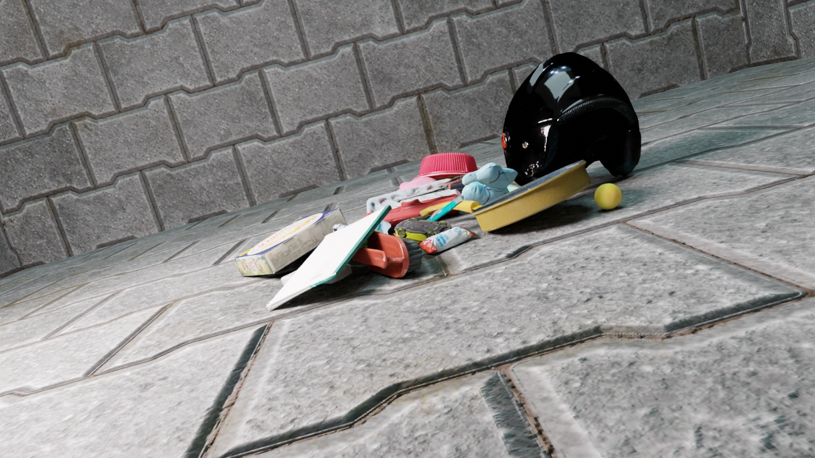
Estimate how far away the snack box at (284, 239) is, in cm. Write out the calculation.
Endpoints: (241, 274), (341, 210)
True size ≈ 23.4 cm
Size in the image = √((341 − 241)² + (274 − 210)²) = 119 px
Focal length ≈ 580 px
Distance = focal length × true size ÷ size in the image = 580 × 23.4 ÷ 119 = 114.1 cm
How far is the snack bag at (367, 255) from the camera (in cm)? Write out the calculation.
Endpoints: (332, 227), (390, 227)
True size ≈ 10.2 cm
Size in the image = 390 − 332 = 58 px
Distance = focal length × true size ÷ size in the image = 580 × 10.2 ÷ 58 = 102.0 cm
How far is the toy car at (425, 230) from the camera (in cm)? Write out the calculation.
Endpoints: (399, 223), (449, 228)
True size ≈ 8.8 cm
Size in the image = √((449 − 399)² + (228 − 223)²) = 50 px
Distance = focal length × true size ÷ size in the image = 580 × 8.8 ÷ 50 = 102.1 cm
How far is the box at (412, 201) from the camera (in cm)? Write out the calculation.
Endpoints: (367, 214), (456, 188)
True size ≈ 19.7 cm
Size in the image = √((456 − 367)² + (214 − 188)²) = 93 px
Distance = focal length × true size ÷ size in the image = 580 × 19.7 ÷ 93 = 122.9 cm
